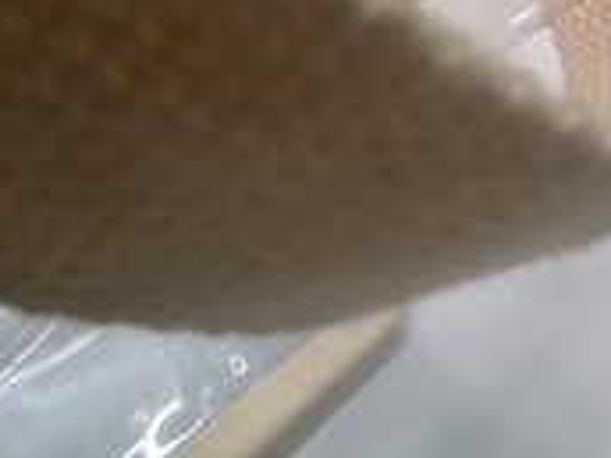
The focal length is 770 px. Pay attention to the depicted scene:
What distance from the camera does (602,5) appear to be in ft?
0.31

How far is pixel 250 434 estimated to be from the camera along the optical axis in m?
0.14

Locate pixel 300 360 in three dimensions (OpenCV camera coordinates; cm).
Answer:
(-0.1, 2.6, 15.5)

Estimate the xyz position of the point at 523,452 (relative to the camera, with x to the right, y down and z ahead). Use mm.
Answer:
(44, 45, 163)

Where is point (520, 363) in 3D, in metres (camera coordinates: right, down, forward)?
(0.047, 0.029, 0.176)

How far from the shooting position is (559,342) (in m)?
0.18

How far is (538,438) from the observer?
0.543 feet

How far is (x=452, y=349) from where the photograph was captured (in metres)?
0.17

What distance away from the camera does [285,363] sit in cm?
15.4

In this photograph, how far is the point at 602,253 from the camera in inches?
7.96

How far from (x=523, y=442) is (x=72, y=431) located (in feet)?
0.29

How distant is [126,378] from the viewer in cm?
15.0

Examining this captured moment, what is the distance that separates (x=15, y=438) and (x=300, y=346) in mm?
57

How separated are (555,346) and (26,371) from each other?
115mm

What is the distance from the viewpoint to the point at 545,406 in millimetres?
171
